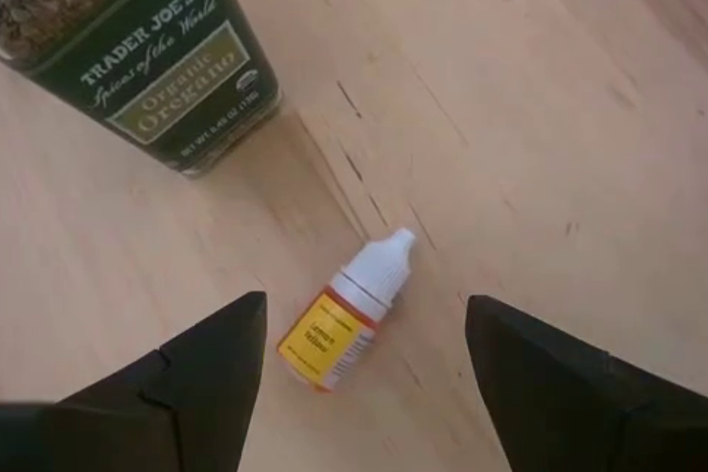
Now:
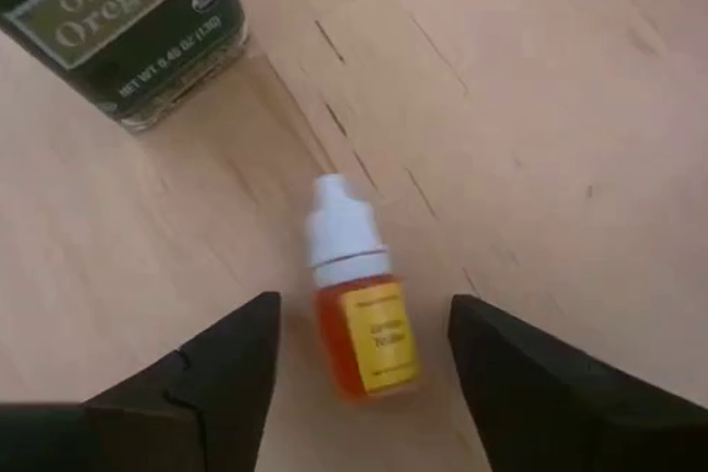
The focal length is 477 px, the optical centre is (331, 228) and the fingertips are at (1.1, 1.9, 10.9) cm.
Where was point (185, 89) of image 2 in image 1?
[231, 143]
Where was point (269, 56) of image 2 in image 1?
[299, 112]
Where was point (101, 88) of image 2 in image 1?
[168, 152]
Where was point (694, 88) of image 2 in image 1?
[666, 136]
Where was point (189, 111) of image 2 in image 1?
[235, 158]
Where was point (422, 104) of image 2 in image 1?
[425, 152]
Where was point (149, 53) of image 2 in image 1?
[204, 125]
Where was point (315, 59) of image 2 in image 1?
[336, 114]
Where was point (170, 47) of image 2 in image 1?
[219, 118]
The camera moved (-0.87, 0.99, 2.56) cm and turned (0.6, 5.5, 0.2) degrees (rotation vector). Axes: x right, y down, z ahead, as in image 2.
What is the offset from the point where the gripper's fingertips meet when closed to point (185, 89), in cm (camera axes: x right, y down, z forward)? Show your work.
Match in image 1: (231, 143)
Lens distortion: small
Without the rotation = (231, 143) rotated by (-0.6, -5.5, -0.2) degrees = (182, 147)
Parallax in y = 147 - 89 = 58 px
Pixels from centre = 147 - 228 = -81 px
Depth = (focal length * move down - pixels from centre * move ahead) / parallax = (477 * 0.99 - (-81) * 2.56) / 58 = (472.23 - (-207.36)) / 58 = 679.59 / 58 = 11.7 cm
Right of the camera = (x - centre x) * depth / focal length = (185 - 331) * 11.7 / 477 = -3.6 cm
Down from the camera = (y - centre y) * depth / focal length = (89 - 228) * 11.7 / 477 = -3.4 cm
From the fingertips = (right, down, depth) - fingertips = (-3.6, -3.4, 11.7) - (1.1, 1.9, 10.9) = (-4.7, -5.3, 0.8) cm
Would the fingertips close on that exact spot? no
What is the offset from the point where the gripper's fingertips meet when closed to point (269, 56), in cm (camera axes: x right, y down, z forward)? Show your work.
Match in image 1: (299, 112)
Lens distortion: small
Without the rotation = (299, 112) rotated by (-0.6, -5.5, -0.2) degrees = (252, 116)
Parallax in y = 116 - 56 = 60 px
Pixels from centre = 116 - 228 = -112 px
Depth = (focal length * move down - pixels from centre * move ahead) / parallax = (477 * 0.99 - (-112) * 2.56) / 60 = (472.23 - (-286.72)) / 60 = 758.95 / 60 = 12.6 cm
Right of the camera = (x - centre x) * depth / focal length = (269 - 331) * 12.6 / 477 = -1.6 cm
Down from the camera = (y - centre y) * depth / focal length = (56 - 228) * 12.6 / 477 = -4.5 cm
From the fingertips = (right, down, depth) - fingertips = (-1.6, -4.5, 12.6) - (1.1, 1.9, 10.9) = (-2.7, -6.4, 1.7) cm
Would the fingertips close on that exact spot? no
